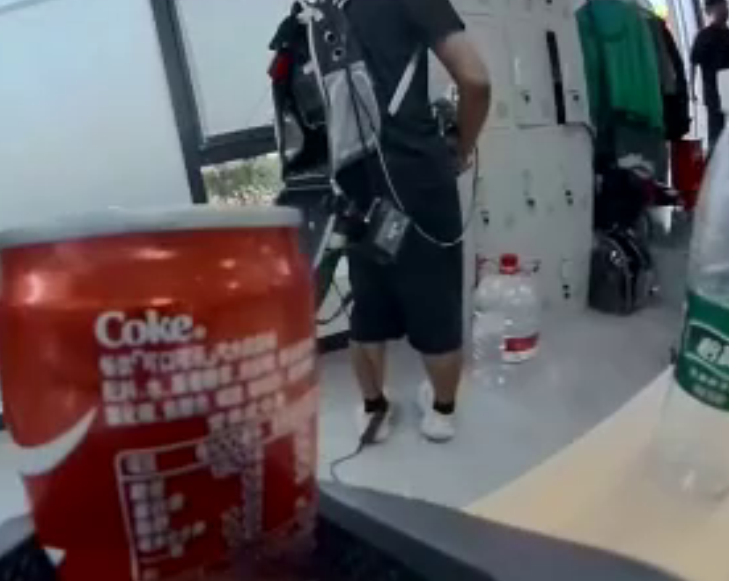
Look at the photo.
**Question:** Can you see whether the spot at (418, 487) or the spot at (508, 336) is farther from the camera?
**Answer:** The spot at (508, 336)

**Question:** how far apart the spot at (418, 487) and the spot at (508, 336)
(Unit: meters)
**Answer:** 0.61 m

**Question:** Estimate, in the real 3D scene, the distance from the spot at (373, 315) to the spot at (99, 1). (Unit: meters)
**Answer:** 1.77 m

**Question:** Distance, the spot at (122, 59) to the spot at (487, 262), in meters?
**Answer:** 1.75 m

